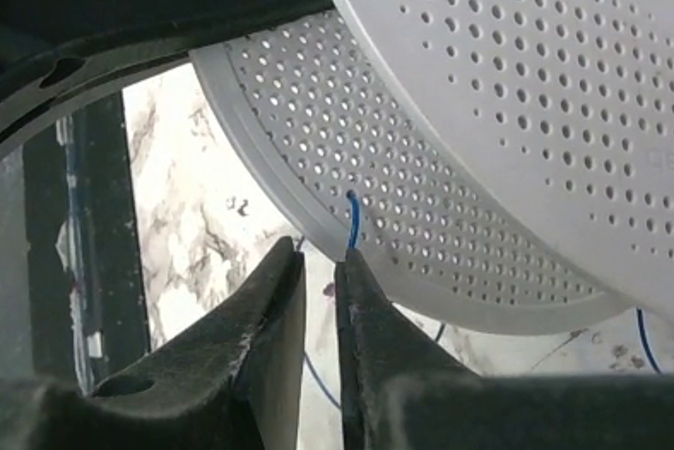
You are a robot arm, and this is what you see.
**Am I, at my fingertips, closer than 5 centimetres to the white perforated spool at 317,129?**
yes

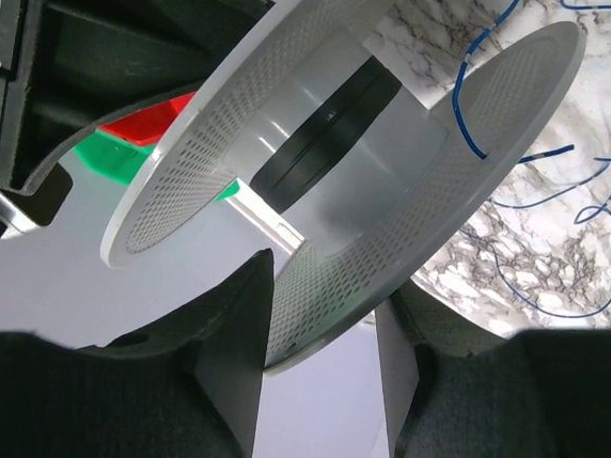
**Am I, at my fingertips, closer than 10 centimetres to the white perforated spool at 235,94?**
yes

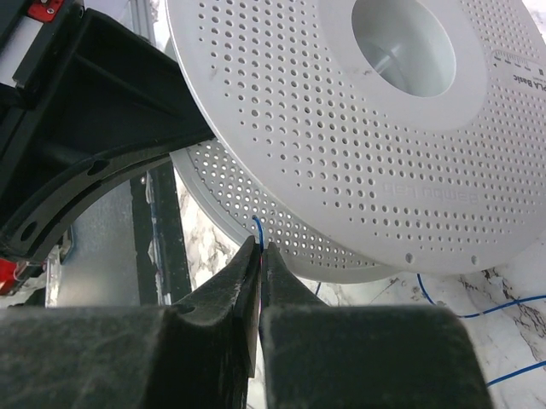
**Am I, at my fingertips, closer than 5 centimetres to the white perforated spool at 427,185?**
no

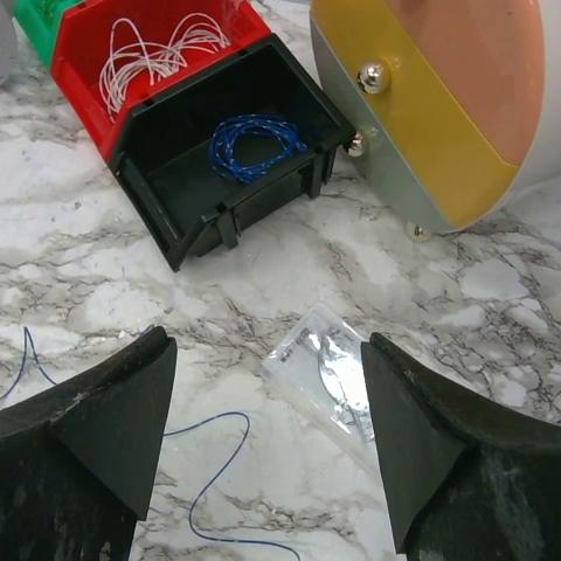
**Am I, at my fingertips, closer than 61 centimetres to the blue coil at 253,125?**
yes

